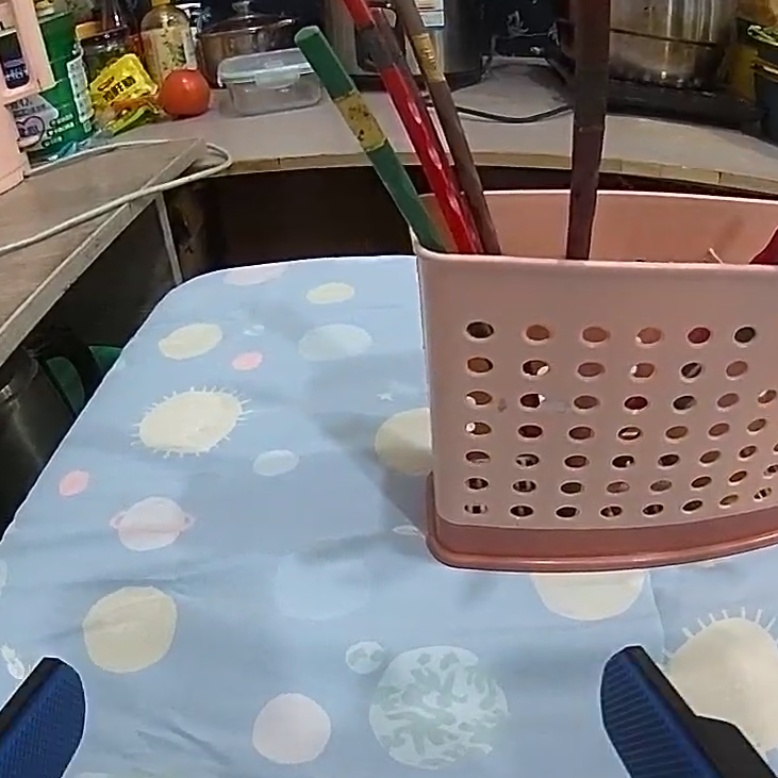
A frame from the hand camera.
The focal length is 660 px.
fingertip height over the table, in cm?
11.5 cm
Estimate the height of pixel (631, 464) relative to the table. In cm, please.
5.8 cm
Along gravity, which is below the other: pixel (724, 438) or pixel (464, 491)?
pixel (464, 491)
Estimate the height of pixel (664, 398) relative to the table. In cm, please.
9.0 cm
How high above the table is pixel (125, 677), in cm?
0.0 cm
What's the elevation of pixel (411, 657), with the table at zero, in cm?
0.0 cm
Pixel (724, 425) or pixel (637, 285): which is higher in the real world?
pixel (637, 285)
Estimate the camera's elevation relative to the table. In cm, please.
22.9 cm
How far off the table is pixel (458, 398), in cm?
8.7 cm
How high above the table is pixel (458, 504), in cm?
3.3 cm
